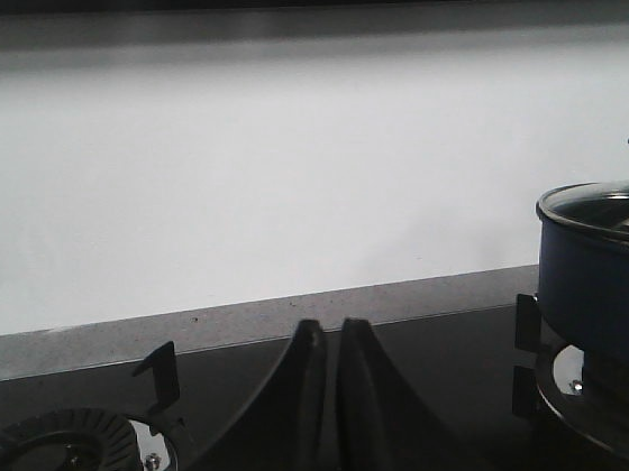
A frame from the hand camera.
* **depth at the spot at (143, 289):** 23 in
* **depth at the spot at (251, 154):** 22 in
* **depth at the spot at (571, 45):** 23 in
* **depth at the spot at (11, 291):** 22 in
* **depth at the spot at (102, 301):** 23 in
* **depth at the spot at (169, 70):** 20 in
